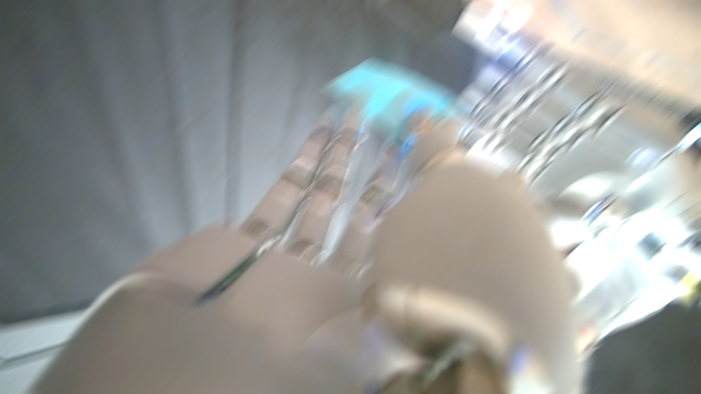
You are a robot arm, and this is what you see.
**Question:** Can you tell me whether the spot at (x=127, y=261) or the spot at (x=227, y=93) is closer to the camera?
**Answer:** spot at (x=227, y=93)

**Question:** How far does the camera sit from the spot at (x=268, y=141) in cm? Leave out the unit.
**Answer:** 51.5

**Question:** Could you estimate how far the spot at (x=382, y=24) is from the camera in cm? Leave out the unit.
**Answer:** 47.1

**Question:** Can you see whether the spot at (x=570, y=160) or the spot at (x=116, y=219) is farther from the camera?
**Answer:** spot at (x=116, y=219)

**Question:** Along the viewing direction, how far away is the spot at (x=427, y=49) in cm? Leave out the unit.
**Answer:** 56.1

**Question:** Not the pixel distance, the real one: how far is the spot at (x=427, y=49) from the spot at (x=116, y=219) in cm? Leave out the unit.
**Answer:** 73.4

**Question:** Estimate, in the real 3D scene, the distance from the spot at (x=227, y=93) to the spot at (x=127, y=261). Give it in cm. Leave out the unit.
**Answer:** 44.1

